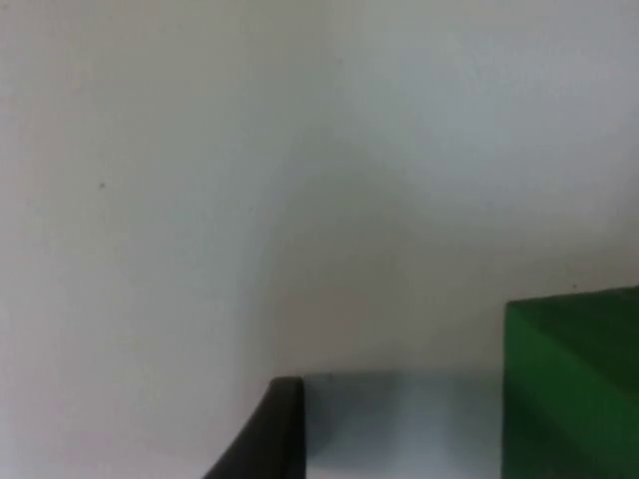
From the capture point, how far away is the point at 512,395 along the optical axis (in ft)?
0.400

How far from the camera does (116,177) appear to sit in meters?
0.107

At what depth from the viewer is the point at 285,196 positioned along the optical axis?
11.2cm

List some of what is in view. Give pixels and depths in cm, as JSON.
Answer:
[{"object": "green cube", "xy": [571, 391], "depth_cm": 10.0}]

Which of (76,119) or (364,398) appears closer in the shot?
(76,119)

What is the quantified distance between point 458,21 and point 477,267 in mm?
47

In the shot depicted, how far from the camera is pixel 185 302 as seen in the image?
11.5 cm

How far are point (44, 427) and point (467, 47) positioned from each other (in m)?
0.105

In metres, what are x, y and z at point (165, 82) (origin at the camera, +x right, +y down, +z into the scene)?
(-0.027, -0.029, 0.104)

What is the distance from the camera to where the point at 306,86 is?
0.355 ft

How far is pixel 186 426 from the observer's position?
4.77 inches

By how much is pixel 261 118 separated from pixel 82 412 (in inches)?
2.55

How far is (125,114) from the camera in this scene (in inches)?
4.12

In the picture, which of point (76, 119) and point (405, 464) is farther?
point (405, 464)

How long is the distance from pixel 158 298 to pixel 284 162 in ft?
0.113

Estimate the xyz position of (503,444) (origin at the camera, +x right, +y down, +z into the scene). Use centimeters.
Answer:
(3.8, 4.1, 12.9)

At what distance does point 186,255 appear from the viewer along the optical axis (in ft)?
0.369
